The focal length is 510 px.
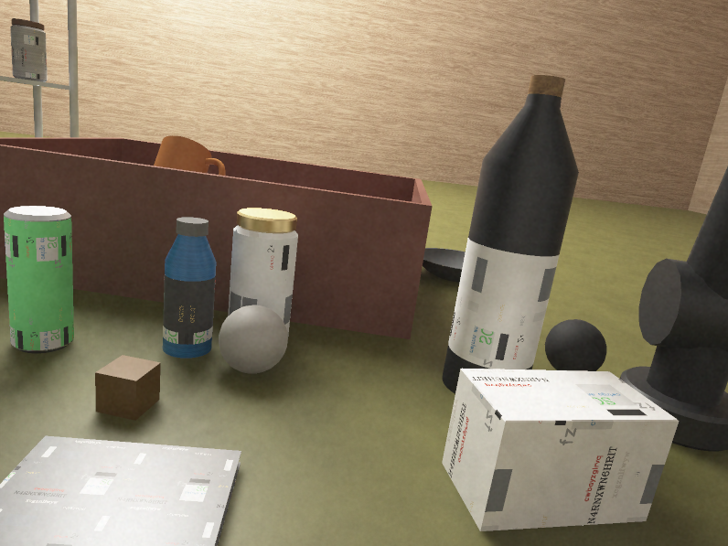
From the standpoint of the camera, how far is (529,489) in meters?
0.335

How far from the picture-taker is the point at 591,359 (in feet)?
1.850

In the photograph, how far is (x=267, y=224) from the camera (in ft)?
1.674

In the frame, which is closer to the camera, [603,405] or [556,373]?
[603,405]

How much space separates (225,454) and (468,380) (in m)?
0.181

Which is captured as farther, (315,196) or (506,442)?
(315,196)

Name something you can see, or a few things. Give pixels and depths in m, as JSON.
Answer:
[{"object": "block", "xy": [127, 387], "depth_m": 0.399}, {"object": "ball", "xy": [575, 347], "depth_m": 0.565}, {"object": "bottle", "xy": [514, 239], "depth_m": 0.461}, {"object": "can", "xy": [39, 278], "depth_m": 0.466}]

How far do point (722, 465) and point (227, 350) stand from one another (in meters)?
0.457

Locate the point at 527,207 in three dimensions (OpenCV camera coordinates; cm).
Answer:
(14.4, -5.8, 45.2)

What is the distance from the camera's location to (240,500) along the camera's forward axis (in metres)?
0.336

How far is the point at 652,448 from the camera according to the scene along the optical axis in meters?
0.348

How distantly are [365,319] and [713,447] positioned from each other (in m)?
0.377

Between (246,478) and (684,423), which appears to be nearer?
(246,478)

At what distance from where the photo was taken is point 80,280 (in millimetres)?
657

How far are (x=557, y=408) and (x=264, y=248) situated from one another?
0.310 metres

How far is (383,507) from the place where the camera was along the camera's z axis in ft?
1.141

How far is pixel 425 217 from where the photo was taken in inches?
23.73

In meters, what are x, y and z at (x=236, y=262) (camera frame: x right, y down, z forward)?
(-0.132, -0.011, 0.528)
